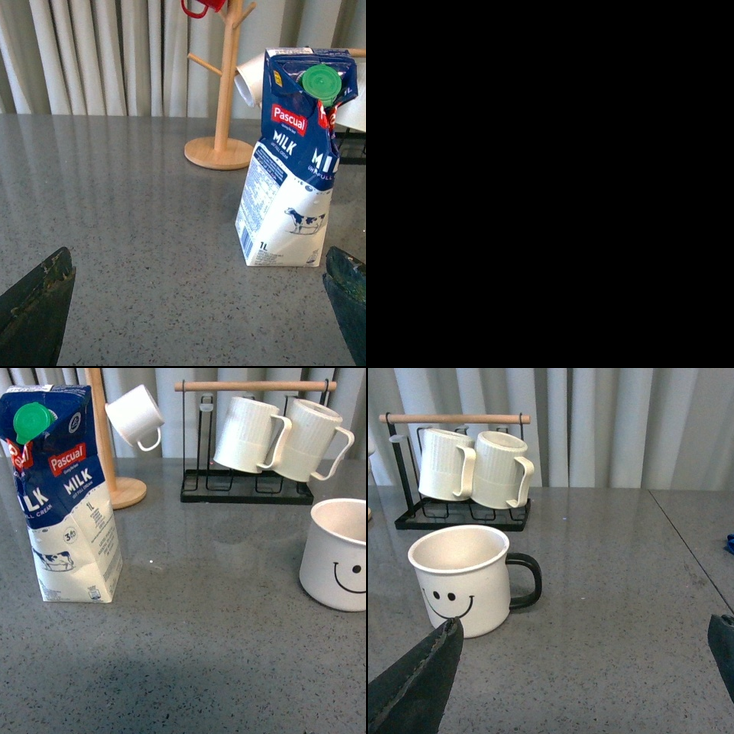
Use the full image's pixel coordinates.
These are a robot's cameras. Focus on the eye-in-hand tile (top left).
foreground pick, point (336,225) vs the milk seen at (292,163):
the milk seen at (292,163)
point (15,269) depth value:
28.8 centimetres
point (352,30) depth value:
68.4 centimetres
point (64,39) vs point (308,61) nearer:
point (308,61)
depth to point (223,15):
44.5 centimetres
lens-to-point (205,83) distance:
72.2 centimetres
direct distance the milk seen at (292,163)–point (64,39):
61.0 centimetres
